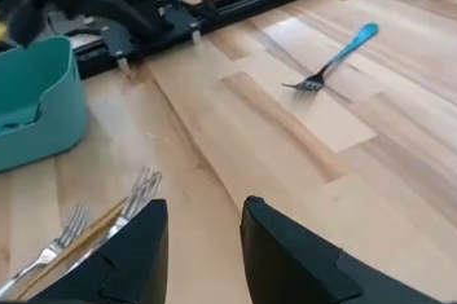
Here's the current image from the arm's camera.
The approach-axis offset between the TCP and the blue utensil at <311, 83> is 32.3 centimetres.
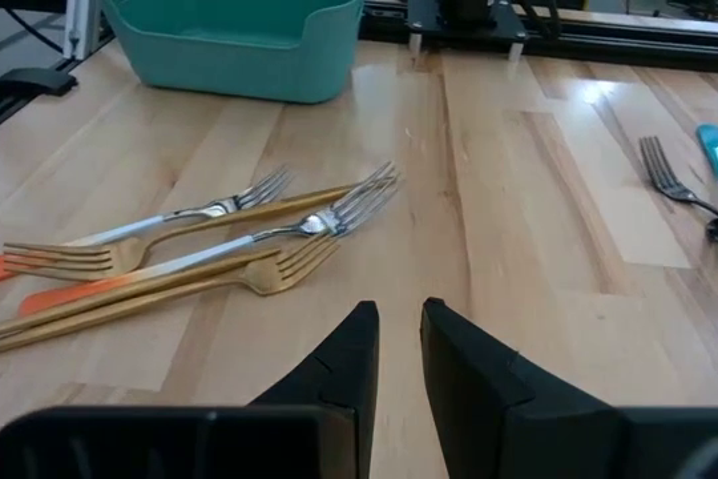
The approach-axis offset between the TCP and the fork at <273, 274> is 10.9 centimetres.
